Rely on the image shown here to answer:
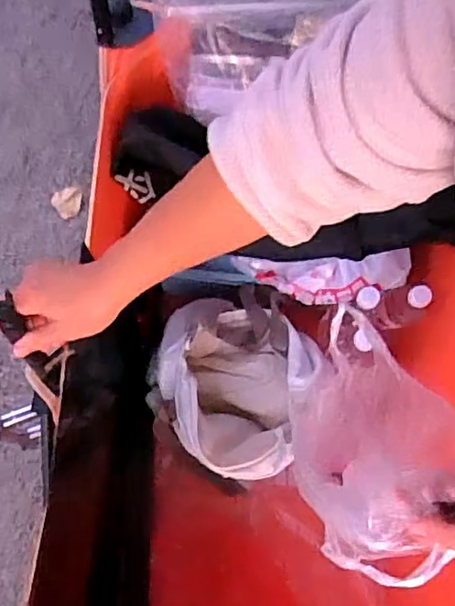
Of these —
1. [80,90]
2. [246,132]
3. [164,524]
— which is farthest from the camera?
[80,90]

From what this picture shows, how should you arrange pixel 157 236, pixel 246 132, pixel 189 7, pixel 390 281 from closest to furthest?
pixel 246 132 < pixel 157 236 < pixel 189 7 < pixel 390 281

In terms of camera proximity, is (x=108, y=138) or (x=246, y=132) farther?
(x=108, y=138)

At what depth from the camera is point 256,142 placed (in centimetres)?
38.9

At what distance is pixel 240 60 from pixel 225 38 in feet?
0.147

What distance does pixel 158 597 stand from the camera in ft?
3.356

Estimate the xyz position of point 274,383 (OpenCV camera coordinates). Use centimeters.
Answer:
(7.2, 12.4, 88.8)

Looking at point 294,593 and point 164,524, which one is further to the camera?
point 164,524

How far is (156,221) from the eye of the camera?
1.550 ft

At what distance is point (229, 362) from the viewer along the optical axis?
0.900 m

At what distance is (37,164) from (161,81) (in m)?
0.679

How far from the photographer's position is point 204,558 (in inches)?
40.45

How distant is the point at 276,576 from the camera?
98.8cm

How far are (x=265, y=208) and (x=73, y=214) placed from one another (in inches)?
42.87

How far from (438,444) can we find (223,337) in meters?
0.415

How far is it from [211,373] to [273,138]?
55.2 centimetres

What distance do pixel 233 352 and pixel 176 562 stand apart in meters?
0.440

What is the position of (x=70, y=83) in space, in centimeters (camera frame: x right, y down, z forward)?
(-38.1, -52.8, 151.7)

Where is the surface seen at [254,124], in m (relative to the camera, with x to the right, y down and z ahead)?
(0.018, -0.111, 0.387)

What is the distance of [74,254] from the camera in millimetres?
1425

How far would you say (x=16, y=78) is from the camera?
1.522 metres

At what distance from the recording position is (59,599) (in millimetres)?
955
